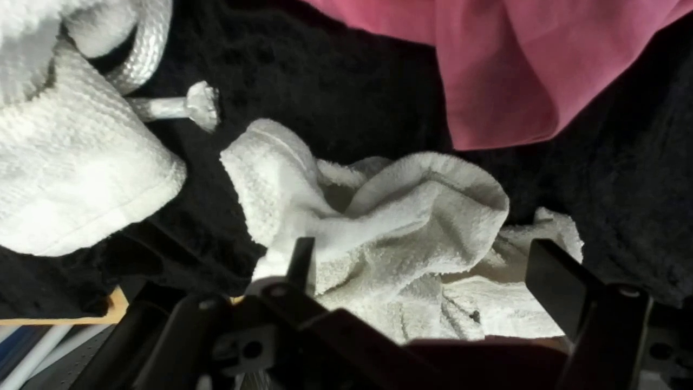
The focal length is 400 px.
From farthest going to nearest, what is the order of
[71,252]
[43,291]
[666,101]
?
[43,291] → [71,252] → [666,101]

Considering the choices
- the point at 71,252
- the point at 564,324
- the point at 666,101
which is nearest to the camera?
the point at 564,324

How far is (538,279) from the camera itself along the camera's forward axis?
0.500 ft

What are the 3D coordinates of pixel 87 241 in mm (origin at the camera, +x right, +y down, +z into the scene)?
(-170, 29, 259)

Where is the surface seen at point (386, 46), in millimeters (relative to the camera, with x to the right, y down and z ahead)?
(18, -73, 193)

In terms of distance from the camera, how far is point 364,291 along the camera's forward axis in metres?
0.20

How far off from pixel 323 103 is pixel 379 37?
4.4cm

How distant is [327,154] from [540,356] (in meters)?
0.16

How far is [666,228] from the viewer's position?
0.23 m

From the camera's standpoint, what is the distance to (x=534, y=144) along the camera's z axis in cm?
20.7

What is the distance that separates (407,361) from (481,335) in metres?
0.19

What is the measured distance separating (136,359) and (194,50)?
0.579ft

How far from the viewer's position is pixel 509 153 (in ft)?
0.69

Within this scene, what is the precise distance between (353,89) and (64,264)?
23.9 centimetres

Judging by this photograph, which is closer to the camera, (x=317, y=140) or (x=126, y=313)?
(x=317, y=140)

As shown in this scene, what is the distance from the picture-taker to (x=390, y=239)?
0.674 ft

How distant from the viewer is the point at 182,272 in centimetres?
26.0

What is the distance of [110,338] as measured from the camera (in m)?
0.24

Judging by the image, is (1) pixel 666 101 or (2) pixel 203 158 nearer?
(1) pixel 666 101

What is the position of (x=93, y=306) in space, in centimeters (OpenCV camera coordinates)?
(-18.9, 8.1, 29.5)

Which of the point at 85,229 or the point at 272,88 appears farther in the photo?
the point at 85,229

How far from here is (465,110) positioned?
0.16 meters

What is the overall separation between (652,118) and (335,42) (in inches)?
6.31
